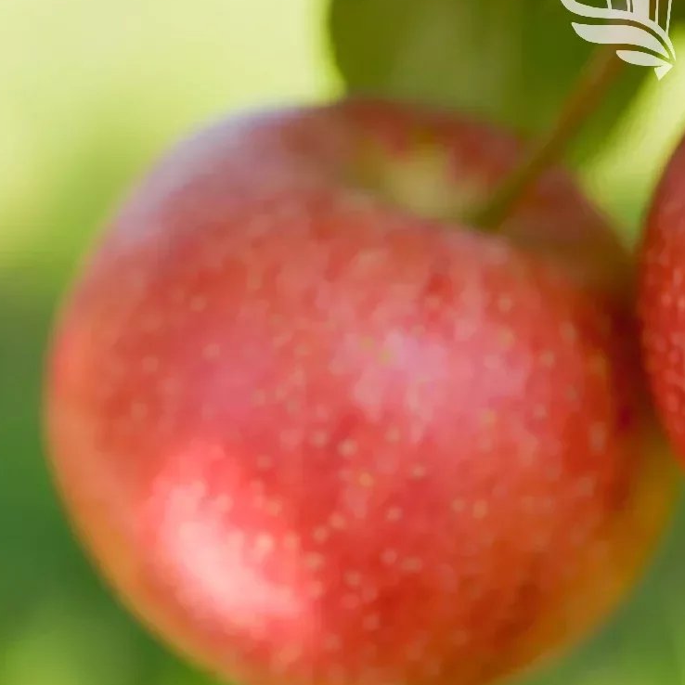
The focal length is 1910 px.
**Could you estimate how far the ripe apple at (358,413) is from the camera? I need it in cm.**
22.4

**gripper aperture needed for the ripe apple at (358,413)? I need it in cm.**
7.6

